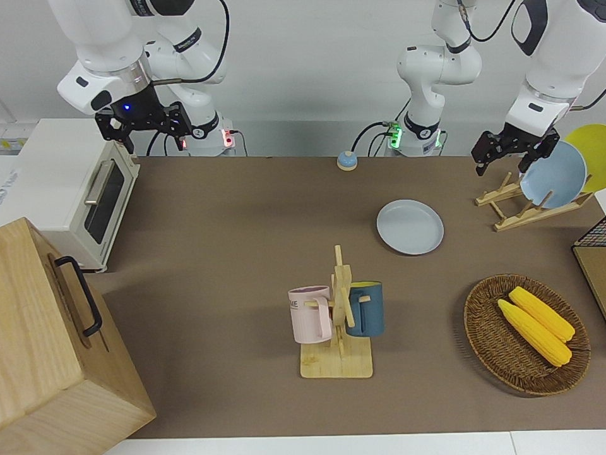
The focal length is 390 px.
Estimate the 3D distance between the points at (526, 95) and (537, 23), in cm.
10.4
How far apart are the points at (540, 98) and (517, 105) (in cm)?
3.5
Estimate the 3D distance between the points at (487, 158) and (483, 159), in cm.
0.8
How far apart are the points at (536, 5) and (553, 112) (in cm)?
16.3
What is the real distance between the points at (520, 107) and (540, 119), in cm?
3.6
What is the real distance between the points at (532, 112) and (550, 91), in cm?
3.8
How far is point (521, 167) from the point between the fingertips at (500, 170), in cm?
4.4
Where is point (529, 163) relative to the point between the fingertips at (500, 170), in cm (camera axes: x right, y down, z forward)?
4.7, -1.1, -2.7
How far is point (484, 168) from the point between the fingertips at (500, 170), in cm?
5.6
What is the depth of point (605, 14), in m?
0.511
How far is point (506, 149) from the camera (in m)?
0.730
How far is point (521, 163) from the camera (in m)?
0.805
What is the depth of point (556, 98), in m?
0.605
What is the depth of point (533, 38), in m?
0.600
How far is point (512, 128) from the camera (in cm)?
68.9
